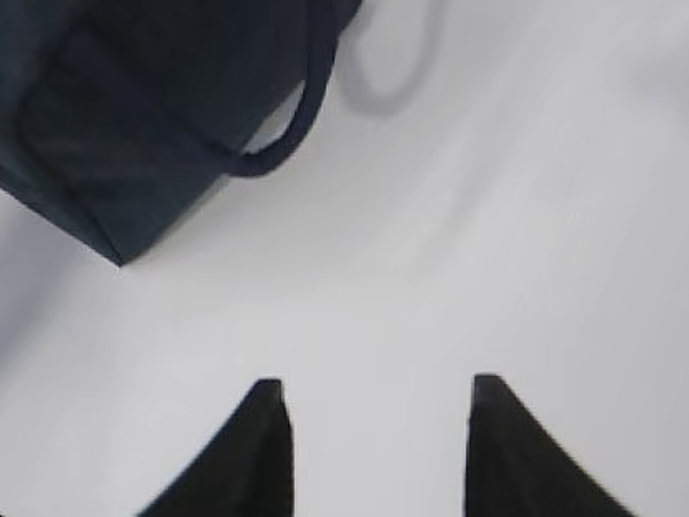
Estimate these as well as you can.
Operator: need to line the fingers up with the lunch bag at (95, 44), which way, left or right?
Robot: Left, no doubt.
